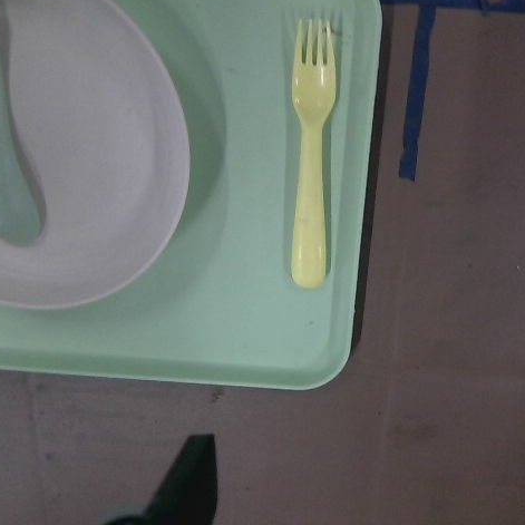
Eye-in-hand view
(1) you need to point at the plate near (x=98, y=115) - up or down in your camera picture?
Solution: up
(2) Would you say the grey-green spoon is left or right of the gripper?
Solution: left
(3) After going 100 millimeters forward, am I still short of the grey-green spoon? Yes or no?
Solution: yes
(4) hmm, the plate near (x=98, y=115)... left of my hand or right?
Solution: left
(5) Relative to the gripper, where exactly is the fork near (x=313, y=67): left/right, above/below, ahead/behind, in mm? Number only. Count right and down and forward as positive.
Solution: -23, -154, +148
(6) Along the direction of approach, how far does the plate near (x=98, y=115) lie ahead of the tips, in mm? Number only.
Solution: 157
